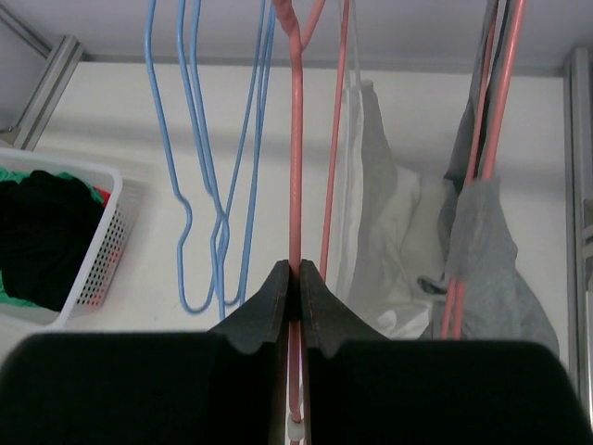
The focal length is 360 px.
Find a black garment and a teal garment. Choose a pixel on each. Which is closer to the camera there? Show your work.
Black garment: pixel (50, 213), depth ≈ 52.9 cm
Teal garment: pixel (17, 176), depth ≈ 59.0 cm
Comparison: 52.9 < 59.0
Closer to the camera: black garment
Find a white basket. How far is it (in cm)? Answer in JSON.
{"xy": [19, 322], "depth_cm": 51.4}
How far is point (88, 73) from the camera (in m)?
0.815
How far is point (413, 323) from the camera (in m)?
0.474
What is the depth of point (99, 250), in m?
0.556
